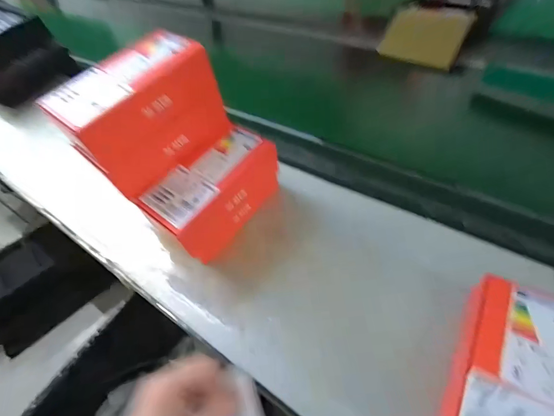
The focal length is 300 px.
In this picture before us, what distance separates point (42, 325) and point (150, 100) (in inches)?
49.28

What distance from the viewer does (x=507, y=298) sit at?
307 millimetres

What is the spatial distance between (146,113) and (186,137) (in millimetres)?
64

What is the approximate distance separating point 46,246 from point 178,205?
1.111 meters

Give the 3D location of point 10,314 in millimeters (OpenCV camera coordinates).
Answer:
(-983, 392, 1099)

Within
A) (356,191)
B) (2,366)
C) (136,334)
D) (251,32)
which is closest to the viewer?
(356,191)

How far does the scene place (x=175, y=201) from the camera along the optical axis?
372mm

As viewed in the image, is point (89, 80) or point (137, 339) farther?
point (137, 339)

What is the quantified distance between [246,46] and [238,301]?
1679 mm

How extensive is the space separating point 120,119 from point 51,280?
45.94 inches

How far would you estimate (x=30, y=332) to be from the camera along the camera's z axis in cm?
113.3

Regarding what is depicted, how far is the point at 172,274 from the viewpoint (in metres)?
0.435

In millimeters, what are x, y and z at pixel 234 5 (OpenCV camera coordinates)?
(-233, -1096, 1617)

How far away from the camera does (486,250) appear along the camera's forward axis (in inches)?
14.68

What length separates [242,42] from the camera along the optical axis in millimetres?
1693

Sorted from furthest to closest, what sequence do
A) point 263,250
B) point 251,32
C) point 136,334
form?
point 251,32 → point 136,334 → point 263,250

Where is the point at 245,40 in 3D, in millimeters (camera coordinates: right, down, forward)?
(-180, -948, 1687)

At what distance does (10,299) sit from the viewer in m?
1.100

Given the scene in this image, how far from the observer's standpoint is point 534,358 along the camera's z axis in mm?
270

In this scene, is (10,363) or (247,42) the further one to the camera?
(247,42)

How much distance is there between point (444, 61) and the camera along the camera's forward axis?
0.646 m

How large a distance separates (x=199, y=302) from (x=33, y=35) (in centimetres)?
82.2

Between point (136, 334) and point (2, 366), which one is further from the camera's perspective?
point (2, 366)
